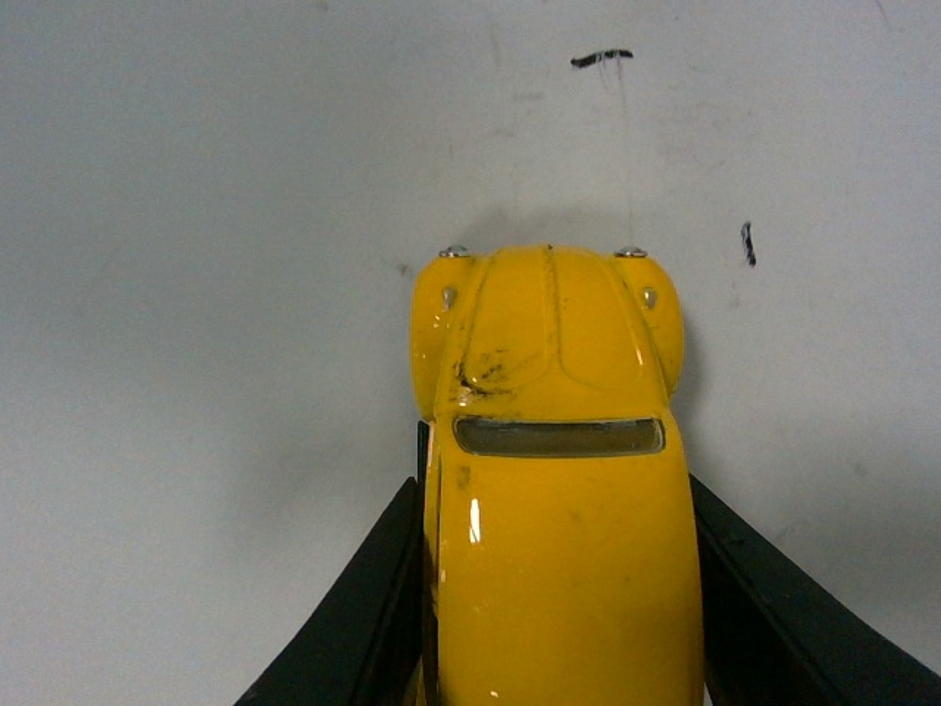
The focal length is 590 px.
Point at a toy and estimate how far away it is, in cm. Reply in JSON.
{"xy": [547, 339], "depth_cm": 9.1}
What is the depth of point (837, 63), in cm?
13.8
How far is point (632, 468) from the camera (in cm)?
8.1
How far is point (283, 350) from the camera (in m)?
0.119
